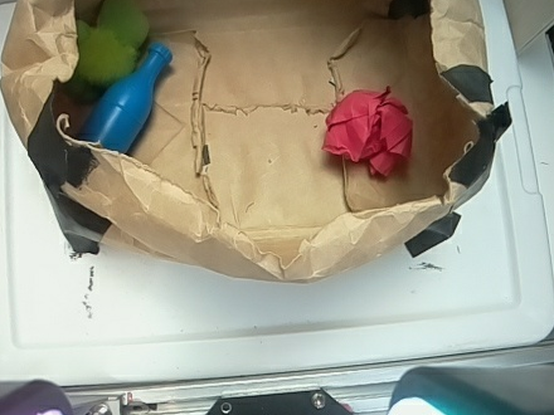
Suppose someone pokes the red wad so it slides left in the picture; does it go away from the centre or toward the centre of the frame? toward the centre
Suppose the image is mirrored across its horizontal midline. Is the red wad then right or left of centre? right
